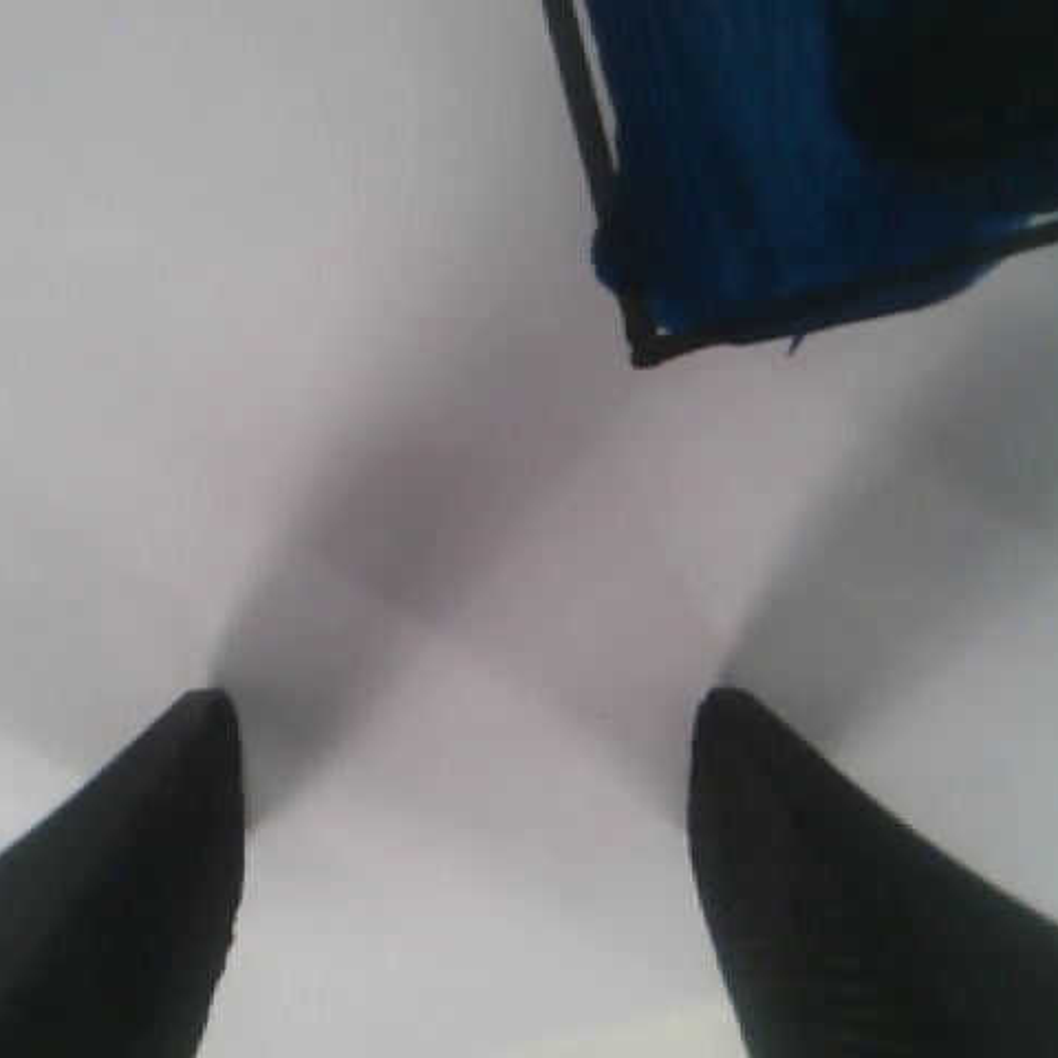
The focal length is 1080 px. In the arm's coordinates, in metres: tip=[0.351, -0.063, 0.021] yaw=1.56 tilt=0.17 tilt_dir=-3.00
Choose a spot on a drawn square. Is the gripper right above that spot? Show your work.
Drawn square: at (785, 179)
Spot straight below the gripper: (465, 763)
Error right in the image ≈ 0.029 m
Error up in the image ≈ 0.062 m
Image right, in the arm's axes = (cos(yaw), sin(yaw)) = (cos(1.56), sin(1.56)) = (0.011, 1.000)
Image up, in the arm's axes = (-sin(yaw), cos(yaw)) = (-1.000, 0.011)
Move = error right × image right + error up × image up = 0.029 × (0.011, 1.000) + 0.062 × (-1.000, 0.011) = (-0.062, 0.030) m
Goal = tip + move = (0.351, -0.063) + (-0.062, 0.030) = (0.289, -0.033) m
Distance to move = √((-0.062)² + 0.030²) = 0.069 m
Lined up (within 0.02 m)? 0.069 ≥ 0.02, so no
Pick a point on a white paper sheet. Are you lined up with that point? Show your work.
White paper sheet: at (82, 331)
Spot straight below the gripper: (465, 763)
Error right in the image ≈ -0.040 m
Error up in the image ≈ 0.048 m
Image right, in the arm's axes = (cos(yaw), sin(yaw)) = (cos(1.56), sin(1.56)) = (0.011, 1.000)
Image up, in the arm's axes = (-sin(yaw), cos(yaw)) = (-1.000, 0.011)
Move = error right × image right + error up × image up = -0.040 × (0.011, 1.000) + 0.048 × (-1.000, 0.011) = (-0.048, -0.039) m
Goal = tip + move = (0.351, -0.063) + (-0.048, -0.039) = (0.303, -0.102) m
Distance to move = √((-0.048)² + (-0.039)²) = 0.062 m
Lined up (within 0.02 m)? 0.062 ≥ 0.02, so no
